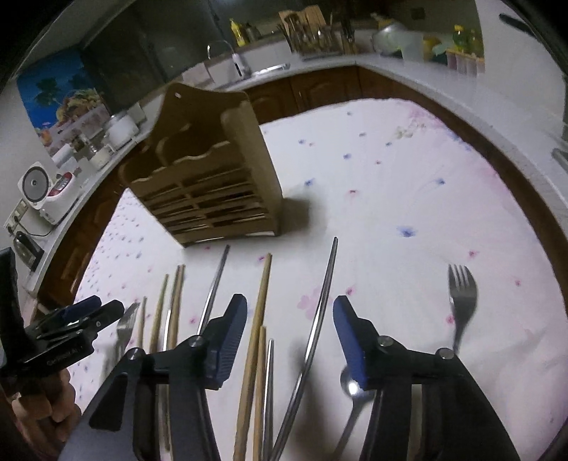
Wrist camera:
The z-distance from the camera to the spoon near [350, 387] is 12.7 cm.
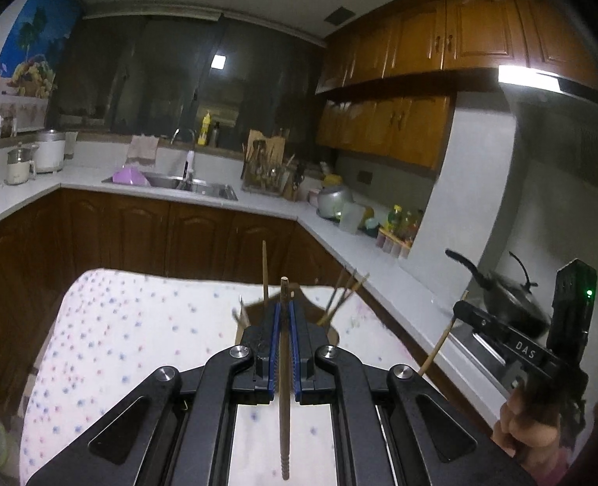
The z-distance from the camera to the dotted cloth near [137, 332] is 36.1 cm.
